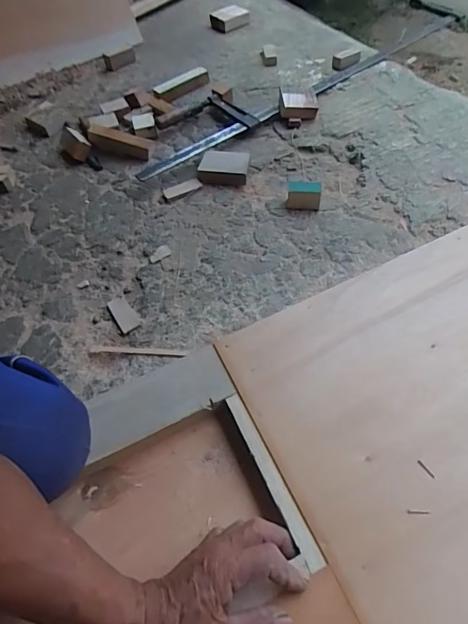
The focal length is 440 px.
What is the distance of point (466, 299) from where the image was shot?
53.1cm

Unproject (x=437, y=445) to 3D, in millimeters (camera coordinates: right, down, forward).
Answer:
(205, 133, 443)

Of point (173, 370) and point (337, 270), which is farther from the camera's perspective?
point (337, 270)

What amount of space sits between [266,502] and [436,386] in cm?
22.0

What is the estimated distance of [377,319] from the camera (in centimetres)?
53.3

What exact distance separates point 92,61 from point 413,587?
1.296m

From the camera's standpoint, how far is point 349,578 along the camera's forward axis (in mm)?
389

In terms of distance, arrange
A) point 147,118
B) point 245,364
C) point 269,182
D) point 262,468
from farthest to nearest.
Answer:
point 147,118 > point 269,182 > point 245,364 > point 262,468

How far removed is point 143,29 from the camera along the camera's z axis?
3.980ft

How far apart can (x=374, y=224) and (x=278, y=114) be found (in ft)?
1.213

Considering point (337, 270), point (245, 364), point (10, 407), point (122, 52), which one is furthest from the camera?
point (122, 52)

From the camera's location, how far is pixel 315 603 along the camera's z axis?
0.383 metres

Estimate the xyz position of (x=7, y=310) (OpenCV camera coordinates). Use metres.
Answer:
(-0.370, -0.004, 0.729)

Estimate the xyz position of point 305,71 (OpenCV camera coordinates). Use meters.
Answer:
(0.182, -0.611, 1.062)

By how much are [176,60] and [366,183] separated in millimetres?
723

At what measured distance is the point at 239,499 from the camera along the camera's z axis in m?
0.463

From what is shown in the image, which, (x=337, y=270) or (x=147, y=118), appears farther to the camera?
(x=147, y=118)

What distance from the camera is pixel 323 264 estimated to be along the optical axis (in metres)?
0.718

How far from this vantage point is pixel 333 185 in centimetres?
85.9

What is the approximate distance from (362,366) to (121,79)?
101.2cm

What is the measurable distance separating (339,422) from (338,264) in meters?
0.323

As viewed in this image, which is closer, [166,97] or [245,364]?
[245,364]

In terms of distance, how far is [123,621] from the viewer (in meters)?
0.342
